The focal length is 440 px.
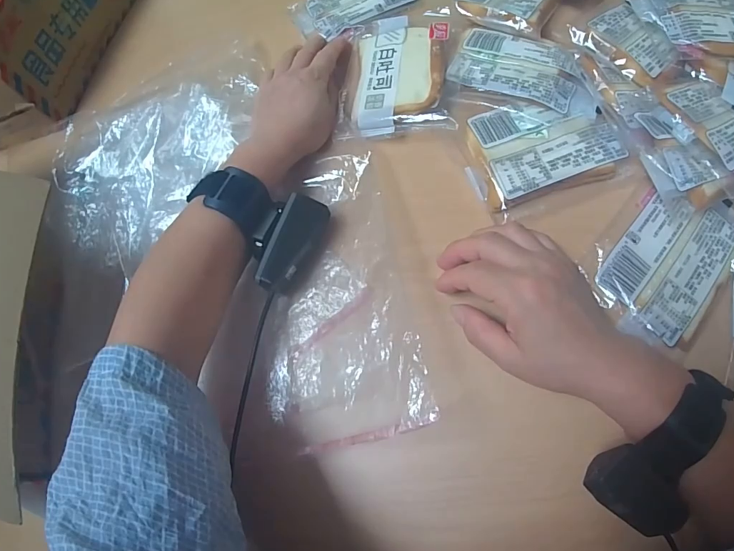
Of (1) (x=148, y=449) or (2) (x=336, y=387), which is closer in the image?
(1) (x=148, y=449)

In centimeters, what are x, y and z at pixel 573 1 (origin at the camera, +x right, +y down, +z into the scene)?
(19.9, -26.5, 33.1)

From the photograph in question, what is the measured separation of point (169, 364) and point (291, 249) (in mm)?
117

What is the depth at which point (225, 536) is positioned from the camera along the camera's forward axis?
195mm

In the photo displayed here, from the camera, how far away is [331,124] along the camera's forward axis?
34.5cm

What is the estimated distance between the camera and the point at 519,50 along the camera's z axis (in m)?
0.316

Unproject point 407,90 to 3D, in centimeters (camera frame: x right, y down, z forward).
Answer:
(3.1, -14.6, 32.5)

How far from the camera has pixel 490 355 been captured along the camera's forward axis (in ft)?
0.822

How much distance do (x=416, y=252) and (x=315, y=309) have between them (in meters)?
0.083

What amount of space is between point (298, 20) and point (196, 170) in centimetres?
19.3

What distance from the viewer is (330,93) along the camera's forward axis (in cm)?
34.5

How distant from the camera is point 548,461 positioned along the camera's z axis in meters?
0.244

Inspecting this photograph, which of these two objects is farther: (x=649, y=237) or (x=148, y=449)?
(x=649, y=237)

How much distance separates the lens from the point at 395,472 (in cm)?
27.1

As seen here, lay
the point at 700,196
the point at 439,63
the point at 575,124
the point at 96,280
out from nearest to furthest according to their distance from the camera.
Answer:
1. the point at 700,196
2. the point at 575,124
3. the point at 439,63
4. the point at 96,280

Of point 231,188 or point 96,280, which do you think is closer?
point 231,188

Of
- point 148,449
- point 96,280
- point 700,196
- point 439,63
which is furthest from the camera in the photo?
point 96,280

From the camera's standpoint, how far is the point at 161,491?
0.178 m

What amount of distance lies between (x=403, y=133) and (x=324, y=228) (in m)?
0.099

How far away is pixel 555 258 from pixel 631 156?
12.1 cm

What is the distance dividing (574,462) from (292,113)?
1.054 ft

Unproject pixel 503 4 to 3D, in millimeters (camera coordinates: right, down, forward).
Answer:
(117, -237, 319)

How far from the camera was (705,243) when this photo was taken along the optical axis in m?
0.242
